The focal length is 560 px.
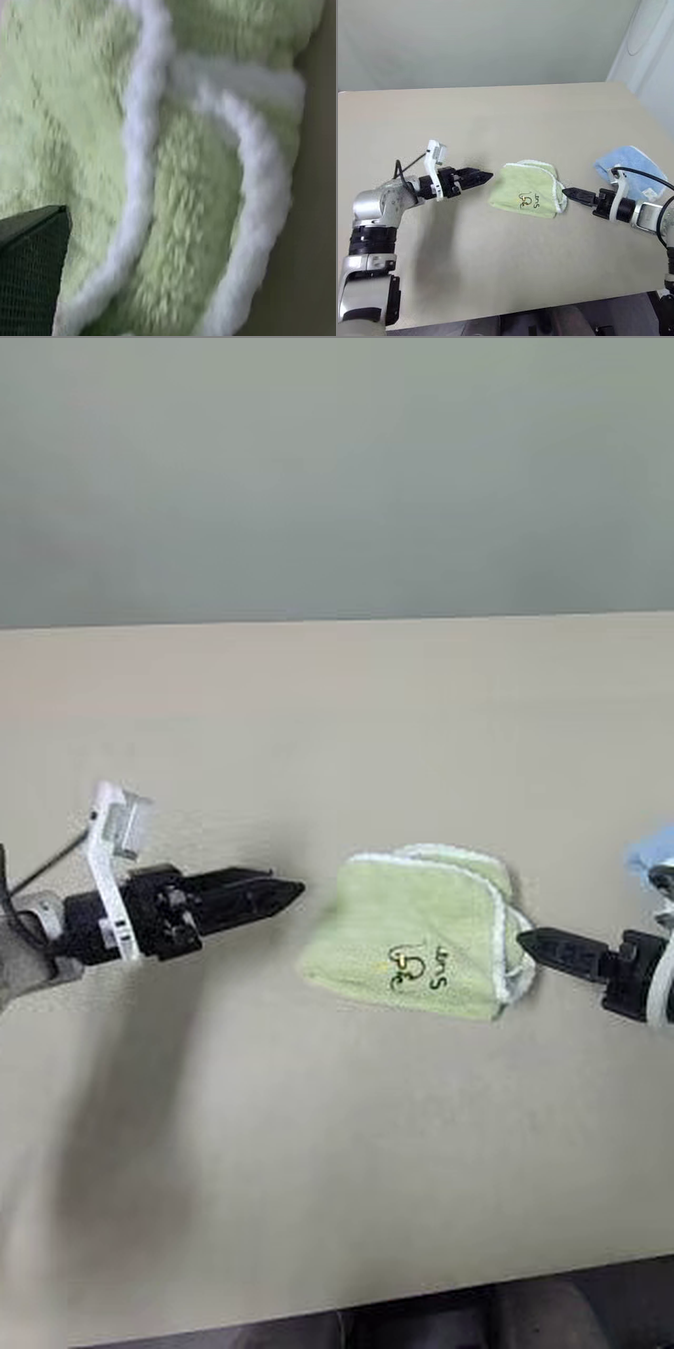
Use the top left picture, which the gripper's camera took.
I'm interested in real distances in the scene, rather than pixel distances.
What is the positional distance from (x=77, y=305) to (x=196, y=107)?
0.173 ft

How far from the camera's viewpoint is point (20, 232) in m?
0.081

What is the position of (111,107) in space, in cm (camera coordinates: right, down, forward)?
(-1.3, -1.4, 13.4)

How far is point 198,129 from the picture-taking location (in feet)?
0.402

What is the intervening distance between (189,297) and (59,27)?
7.8 centimetres

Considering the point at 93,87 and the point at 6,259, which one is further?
the point at 93,87

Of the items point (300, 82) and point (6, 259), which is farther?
point (300, 82)

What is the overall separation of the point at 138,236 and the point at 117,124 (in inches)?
1.09

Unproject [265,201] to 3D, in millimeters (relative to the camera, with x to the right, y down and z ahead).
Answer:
(21, 7, 116)

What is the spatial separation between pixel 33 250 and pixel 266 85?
0.074 metres

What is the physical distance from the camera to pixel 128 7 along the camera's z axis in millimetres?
135

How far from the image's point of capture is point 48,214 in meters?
0.094

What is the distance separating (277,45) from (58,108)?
0.203ft

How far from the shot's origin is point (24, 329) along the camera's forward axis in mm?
80

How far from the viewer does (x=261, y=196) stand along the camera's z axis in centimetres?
11.7

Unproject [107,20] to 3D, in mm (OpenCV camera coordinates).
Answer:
(-15, -36, 136)

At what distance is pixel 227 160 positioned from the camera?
0.123m

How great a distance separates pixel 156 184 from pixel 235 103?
0.99 inches

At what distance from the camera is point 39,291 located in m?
0.087

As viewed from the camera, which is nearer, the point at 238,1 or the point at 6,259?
the point at 6,259

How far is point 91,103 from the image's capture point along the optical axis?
0.140m
